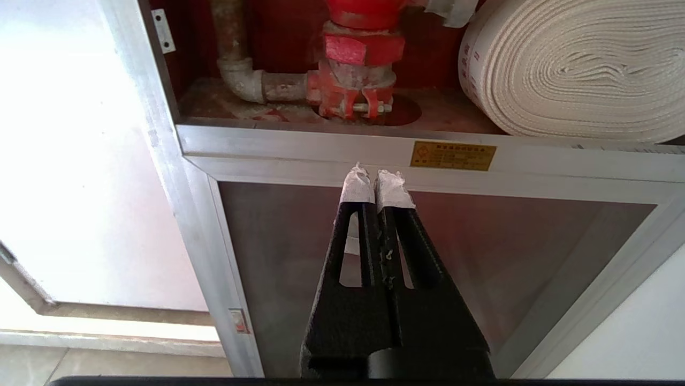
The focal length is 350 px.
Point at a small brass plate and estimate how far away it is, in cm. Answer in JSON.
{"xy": [453, 155], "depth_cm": 38.9}
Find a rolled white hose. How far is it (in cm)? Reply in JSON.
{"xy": [577, 69], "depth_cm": 36.6}
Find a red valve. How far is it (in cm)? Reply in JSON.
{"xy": [363, 80], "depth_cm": 38.9}
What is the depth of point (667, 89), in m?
0.374
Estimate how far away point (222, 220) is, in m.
0.474
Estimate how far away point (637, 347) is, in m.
0.543
